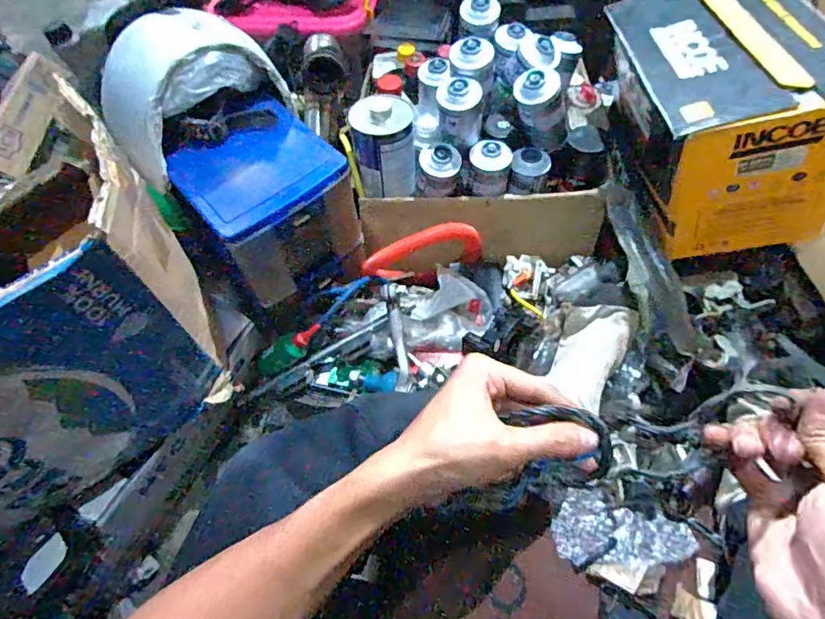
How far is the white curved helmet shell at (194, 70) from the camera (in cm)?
63.1
